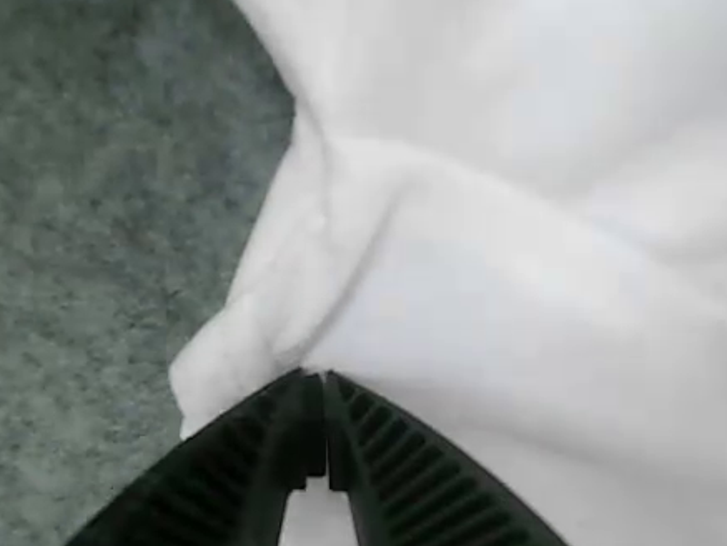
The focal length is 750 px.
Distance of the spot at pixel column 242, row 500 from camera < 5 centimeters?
no
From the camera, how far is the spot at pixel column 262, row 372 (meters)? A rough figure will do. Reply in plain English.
The range from the camera to the spot at pixel column 262, row 372 is 0.13 meters.
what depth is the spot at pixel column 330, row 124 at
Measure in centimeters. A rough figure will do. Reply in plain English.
Relative to the camera, the spot at pixel column 330, row 124 sits at a depth of 11 centimeters.
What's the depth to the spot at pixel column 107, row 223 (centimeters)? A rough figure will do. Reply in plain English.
Measured from the camera, the spot at pixel column 107, row 223 is 12 centimeters away.
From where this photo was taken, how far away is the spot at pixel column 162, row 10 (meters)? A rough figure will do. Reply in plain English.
The camera is separated from the spot at pixel column 162, row 10 by 0.11 meters.
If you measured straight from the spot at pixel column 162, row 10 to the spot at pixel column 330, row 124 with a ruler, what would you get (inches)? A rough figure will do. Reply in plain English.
The distance from the spot at pixel column 162, row 10 to the spot at pixel column 330, row 124 is 1 inch.
